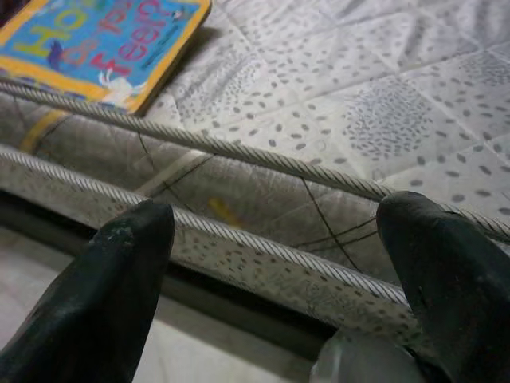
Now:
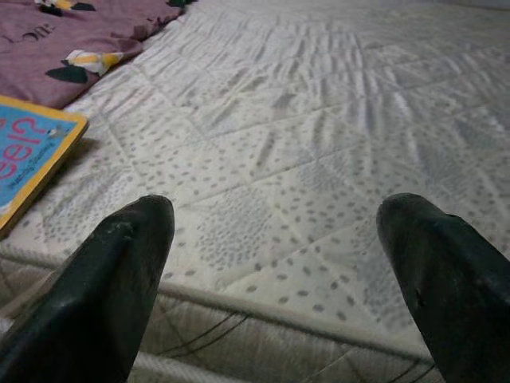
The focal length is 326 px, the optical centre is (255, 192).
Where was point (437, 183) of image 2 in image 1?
out of view
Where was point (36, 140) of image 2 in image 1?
[162, 23]
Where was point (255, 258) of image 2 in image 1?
[417, 151]
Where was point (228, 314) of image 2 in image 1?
hidden
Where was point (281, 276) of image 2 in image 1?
[452, 173]
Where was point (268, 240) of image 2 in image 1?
[430, 134]
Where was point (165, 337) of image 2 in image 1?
[310, 227]
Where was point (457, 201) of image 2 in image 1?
out of view
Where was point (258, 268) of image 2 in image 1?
[422, 162]
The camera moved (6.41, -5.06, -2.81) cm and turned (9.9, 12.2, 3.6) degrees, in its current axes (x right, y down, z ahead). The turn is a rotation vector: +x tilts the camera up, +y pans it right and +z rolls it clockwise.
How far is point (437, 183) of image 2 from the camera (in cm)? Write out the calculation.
Same point in image 1: out of view, so can't triangulate
Depth ≈ 38.0 cm
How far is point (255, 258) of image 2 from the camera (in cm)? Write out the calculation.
Same point in image 1: (417, 151)
Lens distortion: small
With the camera's turn undone = (417, 151) rotated by (-9.9, -12.2, -3.6) degrees = (336, 202)
Disparity in x = 336 - 255 = 81 px
Pixels from centre = 336 - 255 = 81 px
Depth = (focal length · move right - pixels from centre · move ahead) / disparity = (326 · 6.41 - 81 · (-2.81)) / 81 = (2089.66 - (-227.61)) / 81 = 2317.27 / 81 = 28.6 cm
